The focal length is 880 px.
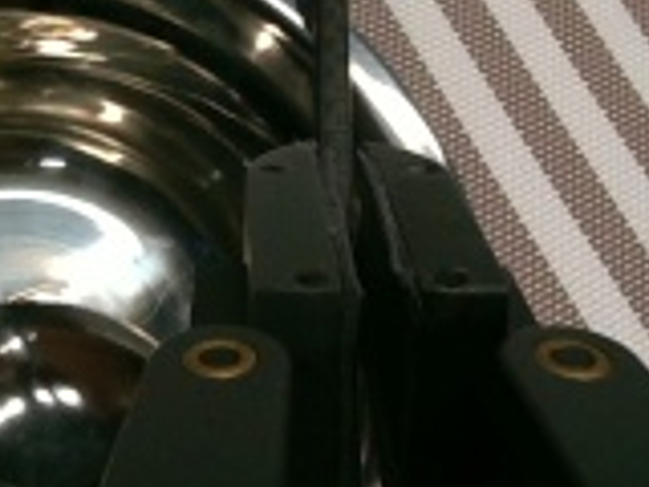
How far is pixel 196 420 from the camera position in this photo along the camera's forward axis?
0.065 metres

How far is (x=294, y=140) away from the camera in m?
0.143

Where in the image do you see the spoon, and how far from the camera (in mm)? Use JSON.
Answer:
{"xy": [18, 375], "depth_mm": 126}

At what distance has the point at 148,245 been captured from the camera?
0.525 ft

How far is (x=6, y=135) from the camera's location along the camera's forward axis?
0.494ft

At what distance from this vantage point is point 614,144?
20.2 centimetres

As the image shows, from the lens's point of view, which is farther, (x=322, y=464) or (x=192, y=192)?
(x=192, y=192)

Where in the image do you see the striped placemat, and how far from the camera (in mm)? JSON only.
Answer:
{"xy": [626, 91], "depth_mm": 208}

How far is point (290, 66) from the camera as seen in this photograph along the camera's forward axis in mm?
135

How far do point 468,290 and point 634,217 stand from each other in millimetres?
133

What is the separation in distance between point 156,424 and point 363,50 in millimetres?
69

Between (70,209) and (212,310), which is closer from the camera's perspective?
(212,310)

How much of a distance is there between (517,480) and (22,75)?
4.27 inches

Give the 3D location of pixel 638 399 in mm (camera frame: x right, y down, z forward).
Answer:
(24, 12, 70)

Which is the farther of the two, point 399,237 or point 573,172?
point 573,172

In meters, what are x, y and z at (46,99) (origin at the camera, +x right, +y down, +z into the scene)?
(-0.048, -0.025, 0.148)

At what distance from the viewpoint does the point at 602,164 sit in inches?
7.88

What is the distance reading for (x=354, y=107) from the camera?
0.116 m

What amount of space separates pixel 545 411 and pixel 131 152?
0.105 meters
